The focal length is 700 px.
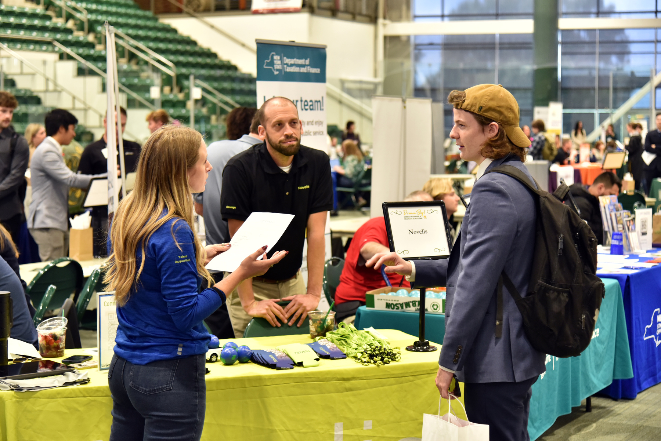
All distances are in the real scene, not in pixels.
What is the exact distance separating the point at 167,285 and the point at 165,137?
39cm

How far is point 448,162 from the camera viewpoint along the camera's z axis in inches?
512

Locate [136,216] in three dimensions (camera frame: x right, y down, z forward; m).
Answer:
(-0.49, -0.01, 1.77)

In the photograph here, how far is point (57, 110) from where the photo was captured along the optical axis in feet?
18.3

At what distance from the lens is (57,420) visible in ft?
7.09

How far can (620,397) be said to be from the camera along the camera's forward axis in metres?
4.07

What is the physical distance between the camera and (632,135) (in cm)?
1235

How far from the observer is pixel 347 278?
3873 mm

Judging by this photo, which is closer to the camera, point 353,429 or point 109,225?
point 353,429

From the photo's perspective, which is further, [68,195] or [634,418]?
[68,195]

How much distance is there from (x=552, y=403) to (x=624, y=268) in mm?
1220

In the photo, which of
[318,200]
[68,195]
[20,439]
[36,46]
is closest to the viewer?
[20,439]

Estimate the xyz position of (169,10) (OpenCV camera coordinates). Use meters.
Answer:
(-4.10, -5.37, 17.78)

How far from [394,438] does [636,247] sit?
10.2 ft

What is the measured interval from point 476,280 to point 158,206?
0.83 meters

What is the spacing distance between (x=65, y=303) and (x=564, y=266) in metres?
2.24

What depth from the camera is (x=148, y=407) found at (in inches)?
69.3

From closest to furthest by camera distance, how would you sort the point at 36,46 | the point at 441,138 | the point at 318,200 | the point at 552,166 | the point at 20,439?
the point at 20,439 < the point at 318,200 < the point at 441,138 < the point at 552,166 < the point at 36,46

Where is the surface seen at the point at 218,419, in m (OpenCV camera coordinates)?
(-0.37, 0.65, 2.29)

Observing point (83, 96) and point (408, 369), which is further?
point (83, 96)

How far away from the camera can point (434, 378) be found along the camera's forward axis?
101 inches

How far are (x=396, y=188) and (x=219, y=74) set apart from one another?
940 cm

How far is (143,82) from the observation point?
11.7 meters
